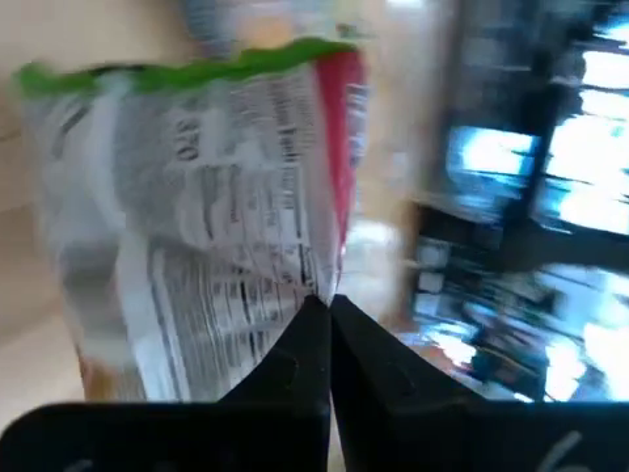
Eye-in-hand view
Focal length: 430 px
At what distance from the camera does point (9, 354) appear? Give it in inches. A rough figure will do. Approx. 6 inches
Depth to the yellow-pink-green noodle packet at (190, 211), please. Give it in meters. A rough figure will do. Approx. 0.10 meters
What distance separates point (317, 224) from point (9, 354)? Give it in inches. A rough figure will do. Approx. 6 inches
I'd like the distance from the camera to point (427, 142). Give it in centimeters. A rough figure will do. Approx. 58 centimeters
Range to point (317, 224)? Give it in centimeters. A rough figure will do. Approx. 10 centimeters
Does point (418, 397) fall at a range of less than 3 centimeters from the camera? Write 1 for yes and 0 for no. 0
